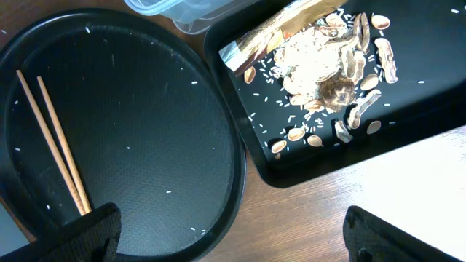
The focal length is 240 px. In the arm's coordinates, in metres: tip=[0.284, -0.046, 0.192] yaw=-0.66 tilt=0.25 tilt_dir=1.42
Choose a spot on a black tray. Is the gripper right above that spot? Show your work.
Black tray: pixel (426, 31)
Spot straight below the gripper: (251, 126)
Offset right in the image ~ 0.175 m
Offset up in the image ~ 0.103 m
Image right, in the arm's axes = (cos(yaw), sin(yaw)) = (cos(-0.66), sin(-0.66)) = (0.790, -0.613)
Image up, in the arm's axes = (-sin(yaw), cos(yaw)) = (0.613, 0.790)
Move = offset right * image right + offset up * image up = 0.175 * (0.790, -0.613) + 0.103 * (0.613, 0.790) = (0.201, -0.026) m
Target = tip + move = (0.284, -0.046) + (0.201, -0.026) = (0.485, -0.072) m
Distance to move = sqrt(0.201**2 + (-0.026)**2) = 0.203 m
Lined up (within 0.02 m)? 0.203 >= 0.02, so no
